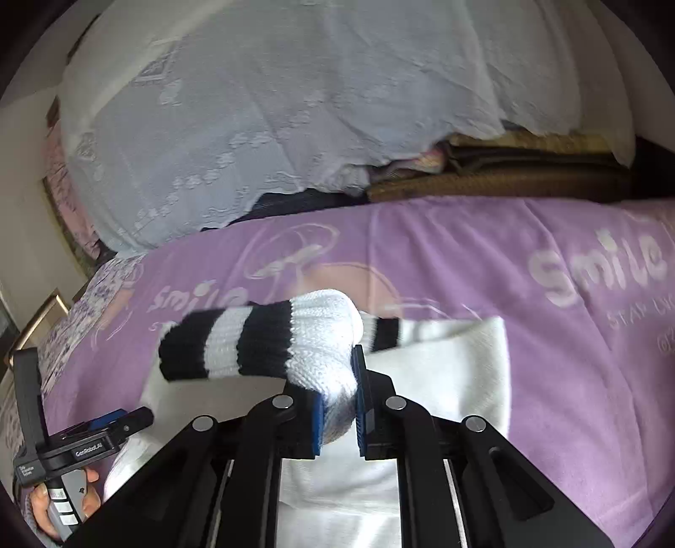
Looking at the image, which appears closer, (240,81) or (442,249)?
(442,249)

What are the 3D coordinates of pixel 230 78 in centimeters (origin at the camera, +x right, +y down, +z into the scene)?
(-25.2, -48.4, 41.4)

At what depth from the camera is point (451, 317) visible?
0.229 meters

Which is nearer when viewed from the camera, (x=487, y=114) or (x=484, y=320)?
(x=484, y=320)

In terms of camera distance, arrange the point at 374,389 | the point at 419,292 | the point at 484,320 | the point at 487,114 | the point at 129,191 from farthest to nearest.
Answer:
the point at 129,191 → the point at 487,114 → the point at 419,292 → the point at 484,320 → the point at 374,389

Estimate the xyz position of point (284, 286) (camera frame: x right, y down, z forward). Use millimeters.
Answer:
(-75, -2, 347)

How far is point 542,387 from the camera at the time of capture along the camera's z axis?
0.464ft

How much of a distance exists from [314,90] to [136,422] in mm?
591

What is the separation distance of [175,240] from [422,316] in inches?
27.79

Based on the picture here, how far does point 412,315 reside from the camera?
0.807 feet

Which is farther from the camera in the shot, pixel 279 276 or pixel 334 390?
pixel 279 276

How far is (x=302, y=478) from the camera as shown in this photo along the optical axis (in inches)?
5.49

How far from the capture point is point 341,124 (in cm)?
44.6

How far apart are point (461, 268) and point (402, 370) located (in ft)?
0.443

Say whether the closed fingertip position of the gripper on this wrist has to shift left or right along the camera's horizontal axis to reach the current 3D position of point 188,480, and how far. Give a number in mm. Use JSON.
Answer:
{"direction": "left", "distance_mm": 37}

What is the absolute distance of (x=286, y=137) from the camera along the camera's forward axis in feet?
1.626

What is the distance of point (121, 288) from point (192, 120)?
20.14 inches

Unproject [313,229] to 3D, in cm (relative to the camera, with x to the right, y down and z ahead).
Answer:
(-4.2, -9.3, 41.0)

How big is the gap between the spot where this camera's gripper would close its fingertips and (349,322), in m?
0.020

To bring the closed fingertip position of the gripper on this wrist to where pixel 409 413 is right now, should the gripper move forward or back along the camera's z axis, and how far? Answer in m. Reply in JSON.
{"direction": "back", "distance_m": 0.059}

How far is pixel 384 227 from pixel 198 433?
0.329 m

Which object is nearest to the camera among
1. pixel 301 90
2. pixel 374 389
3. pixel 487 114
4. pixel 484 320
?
pixel 374 389

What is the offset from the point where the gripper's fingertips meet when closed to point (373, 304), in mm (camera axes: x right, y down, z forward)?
(34, -18, 142)

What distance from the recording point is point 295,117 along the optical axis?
45.9cm

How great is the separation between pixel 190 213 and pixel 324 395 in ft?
2.469

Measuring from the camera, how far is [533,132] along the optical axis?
324 millimetres

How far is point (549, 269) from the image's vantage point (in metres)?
0.210
